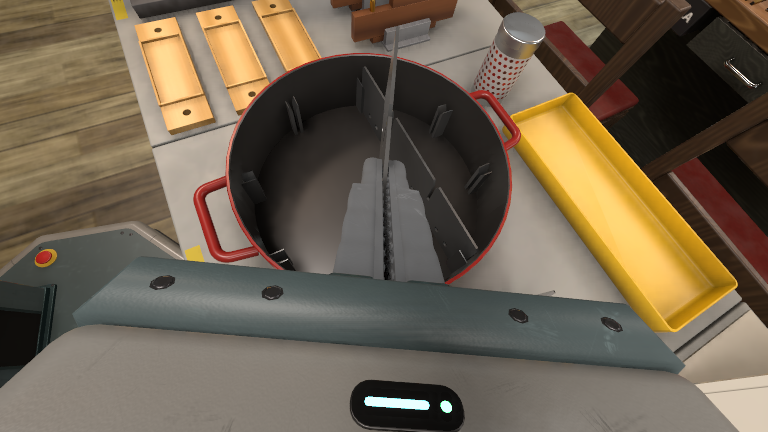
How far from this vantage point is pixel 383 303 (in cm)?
7.3

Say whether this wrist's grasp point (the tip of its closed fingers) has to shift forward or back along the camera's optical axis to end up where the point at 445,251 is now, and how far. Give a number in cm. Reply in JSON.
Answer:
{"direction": "forward", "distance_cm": 16.4}

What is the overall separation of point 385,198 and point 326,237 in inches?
8.22

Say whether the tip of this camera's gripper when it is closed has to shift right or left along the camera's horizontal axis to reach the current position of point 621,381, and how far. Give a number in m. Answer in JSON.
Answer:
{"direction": "right", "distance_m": 0.048}

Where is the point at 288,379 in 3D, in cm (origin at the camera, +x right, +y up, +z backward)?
(-1.6, -2.8, -5.3)

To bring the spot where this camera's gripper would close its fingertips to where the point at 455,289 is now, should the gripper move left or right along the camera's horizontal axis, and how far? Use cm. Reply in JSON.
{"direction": "right", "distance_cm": 1.9}

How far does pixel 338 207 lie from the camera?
38.3cm

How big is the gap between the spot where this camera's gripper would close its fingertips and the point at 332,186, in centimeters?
19.7

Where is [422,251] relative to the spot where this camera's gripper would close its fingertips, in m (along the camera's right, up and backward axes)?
(0.015, -0.039, 0.094)

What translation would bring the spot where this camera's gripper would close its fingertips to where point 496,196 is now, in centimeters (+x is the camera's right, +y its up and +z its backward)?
(12.6, -0.4, -14.1)

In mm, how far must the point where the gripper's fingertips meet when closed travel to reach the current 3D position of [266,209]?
217

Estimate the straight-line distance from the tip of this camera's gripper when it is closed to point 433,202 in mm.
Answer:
152

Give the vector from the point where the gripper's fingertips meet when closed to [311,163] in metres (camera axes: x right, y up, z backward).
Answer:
(-0.092, 0.041, -0.195)

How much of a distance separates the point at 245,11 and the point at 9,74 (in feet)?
5.066

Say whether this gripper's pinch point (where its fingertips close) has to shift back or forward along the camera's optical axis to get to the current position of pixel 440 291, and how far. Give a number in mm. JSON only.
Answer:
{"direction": "back", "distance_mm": 127}

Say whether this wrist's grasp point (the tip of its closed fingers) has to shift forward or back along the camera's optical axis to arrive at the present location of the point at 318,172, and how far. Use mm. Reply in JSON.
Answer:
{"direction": "forward", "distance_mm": 191}

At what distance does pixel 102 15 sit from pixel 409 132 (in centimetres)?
186.6

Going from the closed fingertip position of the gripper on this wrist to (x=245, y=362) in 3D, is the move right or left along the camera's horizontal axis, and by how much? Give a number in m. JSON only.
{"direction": "left", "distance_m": 0.023}

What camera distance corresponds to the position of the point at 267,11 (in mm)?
490

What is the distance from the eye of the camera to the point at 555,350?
0.222 ft
